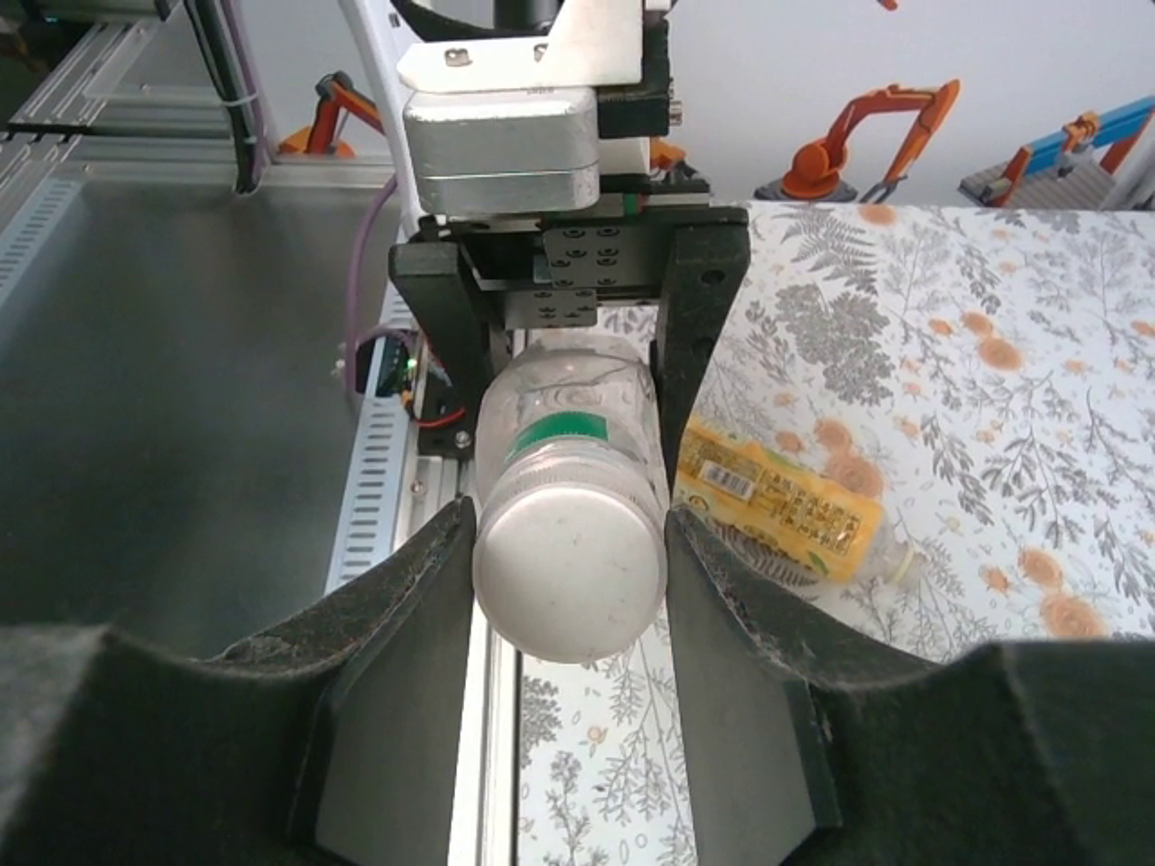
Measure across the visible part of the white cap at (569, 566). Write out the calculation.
True size ≈ 4.1 cm
Edge pixels: (569, 459), (569, 661)
Size in the image = 661 - 459 = 202 px
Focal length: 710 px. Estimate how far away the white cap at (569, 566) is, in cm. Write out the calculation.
Distance from the camera = focal length * true size / size in the image = 710 * 4.1 / 202 = 14.4 cm
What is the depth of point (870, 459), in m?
0.566
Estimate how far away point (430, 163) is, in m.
0.154
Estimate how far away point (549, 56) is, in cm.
15.1
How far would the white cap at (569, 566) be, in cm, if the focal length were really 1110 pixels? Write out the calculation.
Distance from the camera = focal length * true size / size in the image = 1110 * 4.1 / 202 = 22.5 cm
